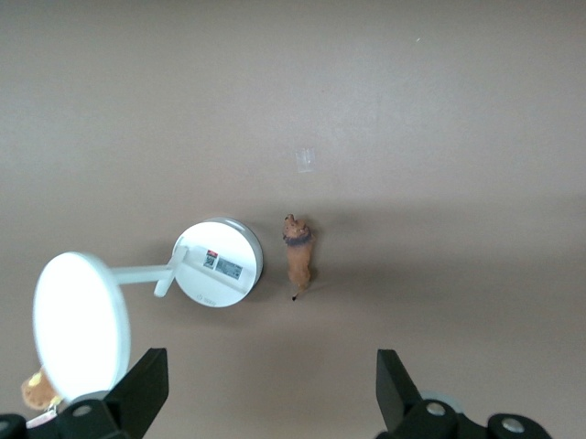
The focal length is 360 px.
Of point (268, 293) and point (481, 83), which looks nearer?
point (481, 83)

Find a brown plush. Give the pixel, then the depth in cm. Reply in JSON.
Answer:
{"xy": [37, 392], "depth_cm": 54.6}

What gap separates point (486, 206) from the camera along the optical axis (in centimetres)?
43.7

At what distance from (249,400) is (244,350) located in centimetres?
8.2

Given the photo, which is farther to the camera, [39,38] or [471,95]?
[39,38]

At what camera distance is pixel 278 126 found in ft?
1.494

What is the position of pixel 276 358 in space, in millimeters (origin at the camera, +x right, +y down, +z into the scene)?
(-28, 198, 516)

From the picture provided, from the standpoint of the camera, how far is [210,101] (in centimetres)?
46.2

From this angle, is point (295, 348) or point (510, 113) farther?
point (295, 348)

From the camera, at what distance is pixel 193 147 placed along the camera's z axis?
47.6 cm

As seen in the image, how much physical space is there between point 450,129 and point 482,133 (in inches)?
1.52

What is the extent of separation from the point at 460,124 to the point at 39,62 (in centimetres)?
56.3

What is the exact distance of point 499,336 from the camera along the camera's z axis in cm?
46.4

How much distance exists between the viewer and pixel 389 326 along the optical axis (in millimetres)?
483

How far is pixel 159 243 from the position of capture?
0.509 metres

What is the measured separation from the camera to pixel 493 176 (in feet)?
1.410

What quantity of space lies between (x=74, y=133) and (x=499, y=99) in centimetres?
55.8

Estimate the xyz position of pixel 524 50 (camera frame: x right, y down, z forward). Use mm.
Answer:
(260, -197, 400)
